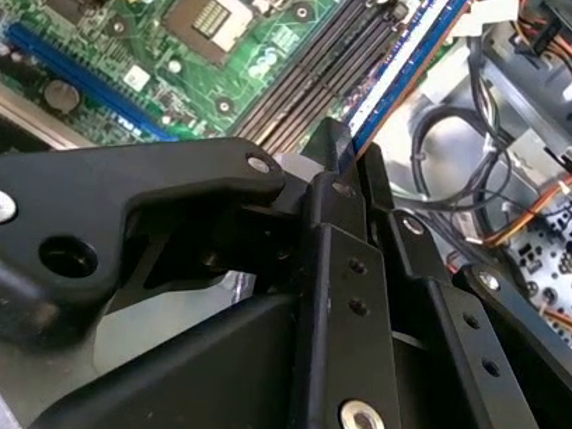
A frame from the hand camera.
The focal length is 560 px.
Quick one: depth of the ram at pixel (426, 28)?

~0.142m

The spot at pixel (260, 138) closer than 0.5m to the lens?

Yes

how far is it the spot at pixel (117, 112) to the ram at pixel (426, 28)

~0.248m

Compute the depth of the spot at pixel (289, 299) in camera coordinates.

~0.089m

How far apart, point to point, are the spot at pixel (289, 299) and the spot at pixel (519, 24)?

~0.263m

Distance from camera: which is greater, the spot at pixel (471, 323) or the spot at pixel (519, 24)?

The spot at pixel (519, 24)

What's the distance to the spot at pixel (379, 32) from the camera position?

~0.307m

